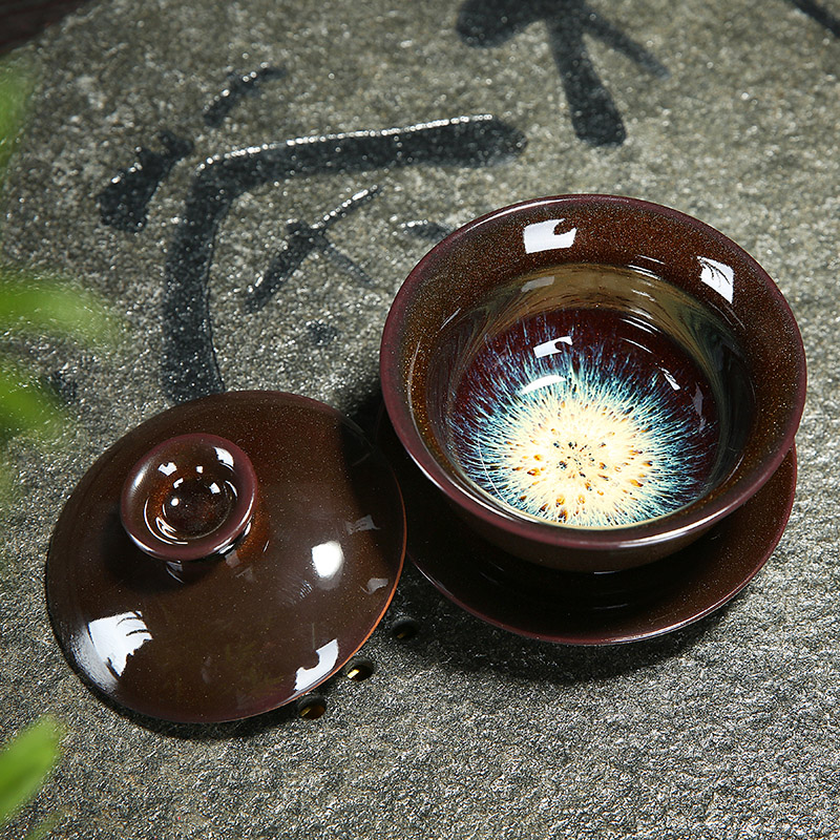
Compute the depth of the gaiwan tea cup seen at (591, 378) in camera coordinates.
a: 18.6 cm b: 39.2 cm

b

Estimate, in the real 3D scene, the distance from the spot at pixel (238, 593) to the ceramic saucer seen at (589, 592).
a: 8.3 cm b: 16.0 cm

a

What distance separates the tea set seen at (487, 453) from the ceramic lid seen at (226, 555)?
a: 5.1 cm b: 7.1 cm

b

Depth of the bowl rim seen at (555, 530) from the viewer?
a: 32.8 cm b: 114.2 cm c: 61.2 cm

a

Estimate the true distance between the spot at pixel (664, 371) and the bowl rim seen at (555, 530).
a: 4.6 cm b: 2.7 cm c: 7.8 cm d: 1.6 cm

c

